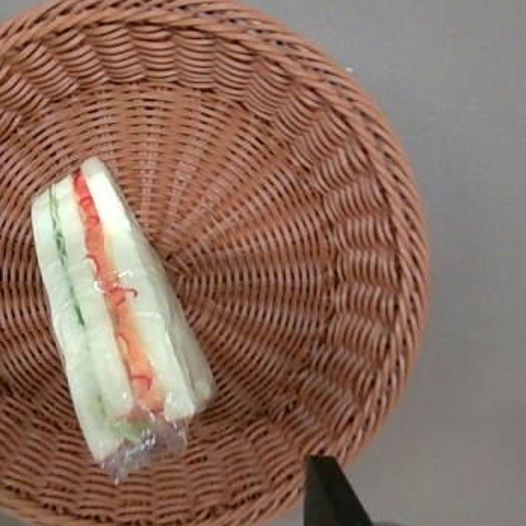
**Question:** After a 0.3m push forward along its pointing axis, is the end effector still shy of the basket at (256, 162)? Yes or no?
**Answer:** no

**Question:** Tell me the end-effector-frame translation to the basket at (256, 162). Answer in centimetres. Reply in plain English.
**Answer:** In the gripper's own frame, the offset from the fingertips to the basket at (256, 162) is 5.5cm right, 8.8cm up and 17.9cm forward.

